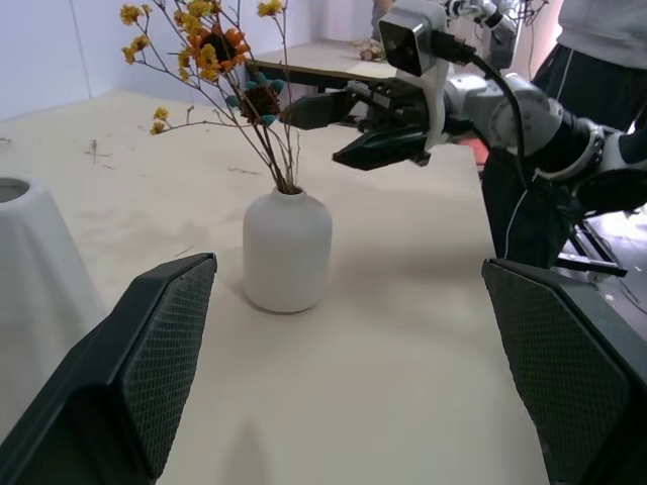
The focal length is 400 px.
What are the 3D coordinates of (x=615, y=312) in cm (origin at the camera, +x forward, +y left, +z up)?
(6.7, -5.0, -1.2)

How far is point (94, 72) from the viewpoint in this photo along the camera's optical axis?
2.588 feet

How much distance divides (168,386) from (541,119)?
0.359 m

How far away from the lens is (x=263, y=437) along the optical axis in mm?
231

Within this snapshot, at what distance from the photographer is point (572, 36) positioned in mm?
930

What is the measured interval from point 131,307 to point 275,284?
24.0 cm

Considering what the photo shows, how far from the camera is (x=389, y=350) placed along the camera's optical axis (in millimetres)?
298

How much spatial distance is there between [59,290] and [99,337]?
15.0 centimetres

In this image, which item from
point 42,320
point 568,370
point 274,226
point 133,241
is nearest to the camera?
point 568,370

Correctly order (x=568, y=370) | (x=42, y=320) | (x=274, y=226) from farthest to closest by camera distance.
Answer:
1. (x=274, y=226)
2. (x=42, y=320)
3. (x=568, y=370)

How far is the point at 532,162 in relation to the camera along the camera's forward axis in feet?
1.169

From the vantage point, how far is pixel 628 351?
0.059 meters

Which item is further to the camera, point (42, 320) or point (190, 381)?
point (42, 320)

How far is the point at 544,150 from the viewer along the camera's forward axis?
1.140 feet

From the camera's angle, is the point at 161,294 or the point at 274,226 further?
the point at 274,226

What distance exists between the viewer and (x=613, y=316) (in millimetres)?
66

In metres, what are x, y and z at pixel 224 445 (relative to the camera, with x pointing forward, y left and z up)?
(0.224, 0.055, -0.114)

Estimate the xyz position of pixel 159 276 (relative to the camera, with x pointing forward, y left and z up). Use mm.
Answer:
(79, 33, -6)

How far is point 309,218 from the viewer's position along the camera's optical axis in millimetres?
296

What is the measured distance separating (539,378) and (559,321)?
1.4 centimetres

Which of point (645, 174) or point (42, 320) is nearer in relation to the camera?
point (42, 320)

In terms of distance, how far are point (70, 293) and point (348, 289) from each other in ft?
0.719

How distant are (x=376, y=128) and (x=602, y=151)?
0.683 feet
